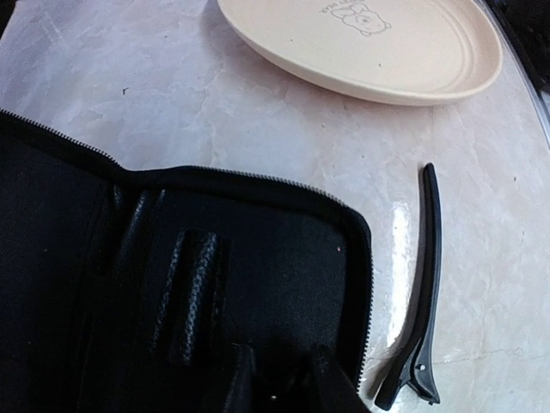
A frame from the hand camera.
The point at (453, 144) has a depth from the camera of 0.151 metres.
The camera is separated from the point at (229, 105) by 0.155 metres.
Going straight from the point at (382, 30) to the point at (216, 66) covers 0.116 metres.
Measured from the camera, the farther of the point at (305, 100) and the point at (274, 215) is the point at (305, 100).
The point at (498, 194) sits 0.140 metres from the camera.
